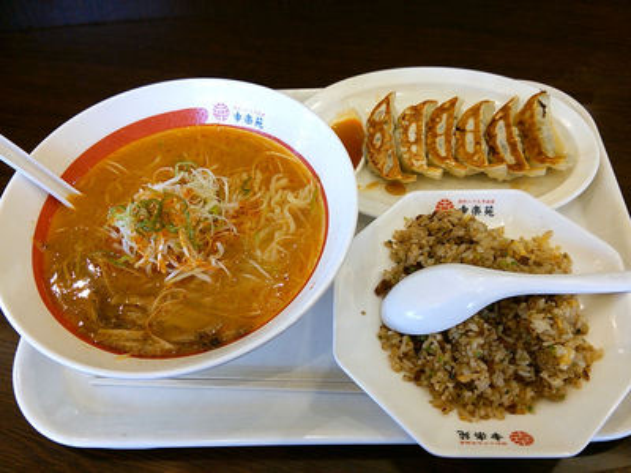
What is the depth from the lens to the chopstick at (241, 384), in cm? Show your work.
Edge pixels: (91, 379), (359, 387)
Real span parallel to the image plane ≈ 16.7 cm
Apparent span = sqrt((359 - 91)^2 + (387 - 379)^2) = 268 px
Focal length ≈ 550 px
Depth = focal length * real span / apparent span = 550 * 16.7 / 268 = 34.3 cm
